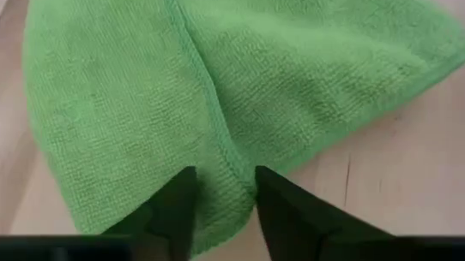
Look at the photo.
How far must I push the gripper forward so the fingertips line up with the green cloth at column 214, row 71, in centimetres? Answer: 3.0 cm
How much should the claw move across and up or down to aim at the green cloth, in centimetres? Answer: 0.5 cm to the left, 3.6 cm up
